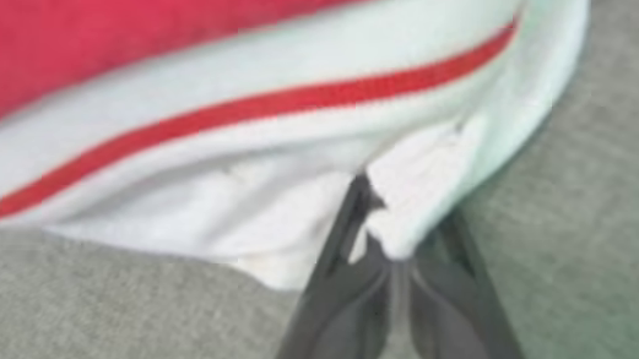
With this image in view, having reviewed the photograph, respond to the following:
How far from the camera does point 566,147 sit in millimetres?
95

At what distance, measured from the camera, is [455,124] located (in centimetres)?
9.2

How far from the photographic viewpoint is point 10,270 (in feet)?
0.47

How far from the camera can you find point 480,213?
0.331 feet

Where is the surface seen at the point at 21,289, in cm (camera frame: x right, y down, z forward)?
(-6.6, 2.4, 14.1)

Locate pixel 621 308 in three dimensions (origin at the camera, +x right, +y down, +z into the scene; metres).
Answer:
(0.049, 0.021, 0.093)

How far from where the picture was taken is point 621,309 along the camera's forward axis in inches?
3.65

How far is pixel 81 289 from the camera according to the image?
134mm

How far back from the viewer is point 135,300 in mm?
129

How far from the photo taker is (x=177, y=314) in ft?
0.41

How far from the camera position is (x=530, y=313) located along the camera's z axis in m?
0.10

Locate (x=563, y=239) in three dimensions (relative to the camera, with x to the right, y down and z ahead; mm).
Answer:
(40, 10, 96)
